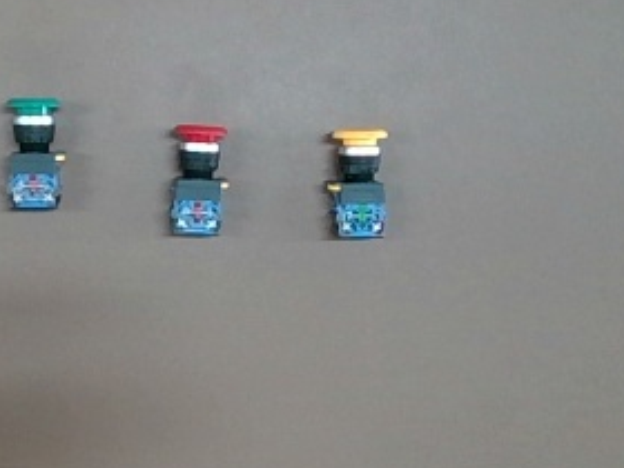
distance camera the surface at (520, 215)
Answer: Its depth is about 68.7cm.
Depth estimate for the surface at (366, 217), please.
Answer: Roughly 63.6cm.
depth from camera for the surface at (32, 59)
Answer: I'd say 60.3cm.
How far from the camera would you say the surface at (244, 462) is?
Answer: 66.0cm from the camera.
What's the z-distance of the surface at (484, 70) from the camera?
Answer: Roughly 67.1cm from the viewpoint.
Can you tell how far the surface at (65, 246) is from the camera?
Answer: It's about 61.9cm away.
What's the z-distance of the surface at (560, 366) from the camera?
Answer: Its depth is about 70.4cm.
